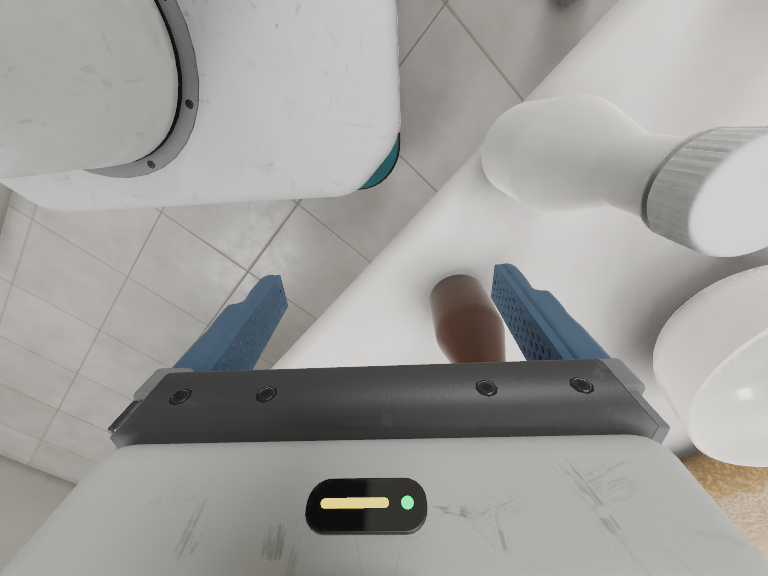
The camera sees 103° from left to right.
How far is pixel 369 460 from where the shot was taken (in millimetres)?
55

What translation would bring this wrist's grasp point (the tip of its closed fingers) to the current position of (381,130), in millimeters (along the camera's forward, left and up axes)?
(63, 3, 116)

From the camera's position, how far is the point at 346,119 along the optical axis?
224 mm

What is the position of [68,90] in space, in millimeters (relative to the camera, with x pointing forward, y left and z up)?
(163, 168, 105)

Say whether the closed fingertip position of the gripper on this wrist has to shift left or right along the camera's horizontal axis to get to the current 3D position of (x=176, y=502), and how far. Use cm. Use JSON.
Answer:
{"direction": "left", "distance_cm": 3.6}

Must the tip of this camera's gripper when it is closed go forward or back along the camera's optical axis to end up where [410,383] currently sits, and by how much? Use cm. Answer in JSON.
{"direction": "back", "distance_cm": 9.3}

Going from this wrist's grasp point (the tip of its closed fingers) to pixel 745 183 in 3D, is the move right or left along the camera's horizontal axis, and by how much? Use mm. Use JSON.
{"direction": "right", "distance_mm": 92}

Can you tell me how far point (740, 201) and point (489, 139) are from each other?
15.6 cm

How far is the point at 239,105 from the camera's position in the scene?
22.2cm

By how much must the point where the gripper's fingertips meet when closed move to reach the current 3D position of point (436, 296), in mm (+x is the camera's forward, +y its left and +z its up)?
(104, -44, -9)

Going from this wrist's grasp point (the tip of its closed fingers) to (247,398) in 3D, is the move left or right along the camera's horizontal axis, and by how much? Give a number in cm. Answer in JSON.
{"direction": "left", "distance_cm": 3.3}

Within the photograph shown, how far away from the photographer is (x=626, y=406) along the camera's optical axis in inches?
2.44

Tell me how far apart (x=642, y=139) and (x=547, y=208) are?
0.06 metres

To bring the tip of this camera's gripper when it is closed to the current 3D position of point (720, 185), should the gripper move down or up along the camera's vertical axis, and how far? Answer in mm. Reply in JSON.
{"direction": "up", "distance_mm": 26}

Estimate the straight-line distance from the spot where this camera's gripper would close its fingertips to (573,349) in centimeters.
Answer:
9.2

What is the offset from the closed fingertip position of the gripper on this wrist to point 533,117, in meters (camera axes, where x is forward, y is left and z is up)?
(-0.002, -0.078, 0.089)

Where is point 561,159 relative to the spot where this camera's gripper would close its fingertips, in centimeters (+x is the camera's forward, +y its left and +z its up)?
(-2.3, -8.0, 5.8)

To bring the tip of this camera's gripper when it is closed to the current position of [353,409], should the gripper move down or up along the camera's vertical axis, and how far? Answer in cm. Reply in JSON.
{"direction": "down", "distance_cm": 2.7}

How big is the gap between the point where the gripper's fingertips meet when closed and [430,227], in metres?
0.12

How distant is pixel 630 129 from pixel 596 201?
0.095ft
